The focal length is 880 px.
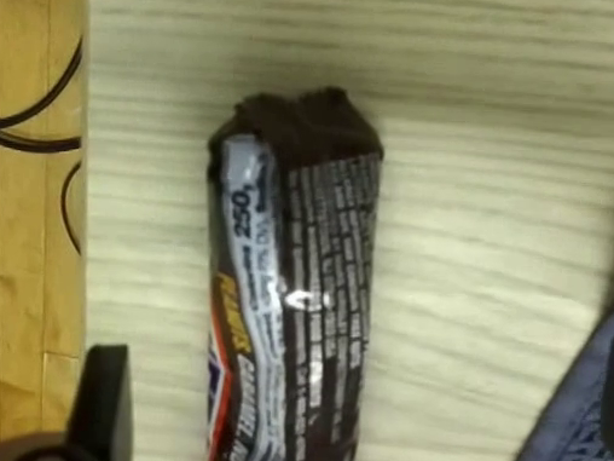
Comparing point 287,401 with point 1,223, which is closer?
point 287,401

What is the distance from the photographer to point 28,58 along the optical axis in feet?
3.085

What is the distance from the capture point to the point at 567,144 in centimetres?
17.9

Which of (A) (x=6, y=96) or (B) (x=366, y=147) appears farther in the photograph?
(A) (x=6, y=96)

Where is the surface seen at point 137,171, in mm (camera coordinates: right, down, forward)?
(-37, -13, 187)

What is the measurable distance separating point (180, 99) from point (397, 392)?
0.082m

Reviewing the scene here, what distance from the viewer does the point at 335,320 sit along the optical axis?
166 mm

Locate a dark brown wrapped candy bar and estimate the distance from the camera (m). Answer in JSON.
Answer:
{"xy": [297, 274], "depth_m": 0.160}

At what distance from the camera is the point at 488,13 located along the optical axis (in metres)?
0.171

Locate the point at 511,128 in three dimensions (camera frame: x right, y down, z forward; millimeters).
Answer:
(39, -19, 178)

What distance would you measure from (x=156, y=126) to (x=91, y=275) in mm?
39

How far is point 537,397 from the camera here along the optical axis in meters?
0.200

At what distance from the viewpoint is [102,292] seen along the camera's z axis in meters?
0.199

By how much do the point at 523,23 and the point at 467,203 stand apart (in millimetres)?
36

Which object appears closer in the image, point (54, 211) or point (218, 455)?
point (218, 455)

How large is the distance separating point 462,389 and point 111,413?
3.84 inches

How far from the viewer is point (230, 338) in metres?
0.171

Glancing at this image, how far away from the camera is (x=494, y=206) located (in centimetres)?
18.4
